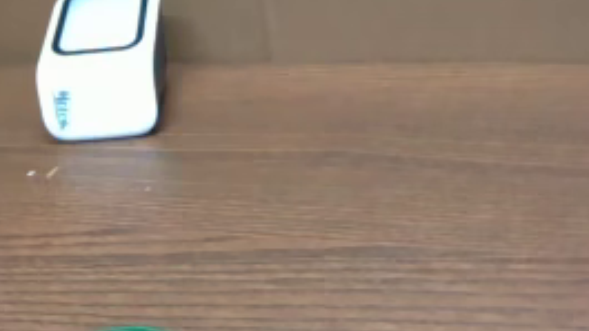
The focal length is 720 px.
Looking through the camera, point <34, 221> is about 0.460 m away.
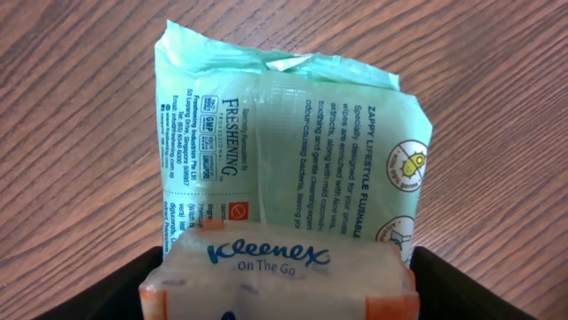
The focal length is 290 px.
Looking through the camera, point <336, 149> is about 0.068 m away.
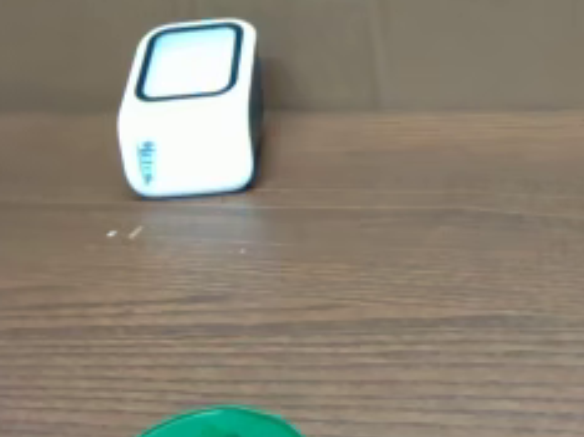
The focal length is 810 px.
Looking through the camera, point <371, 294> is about 0.434 m away.
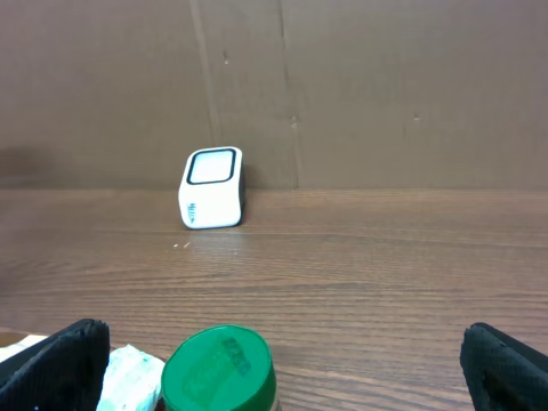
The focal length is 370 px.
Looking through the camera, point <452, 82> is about 0.514 m away.
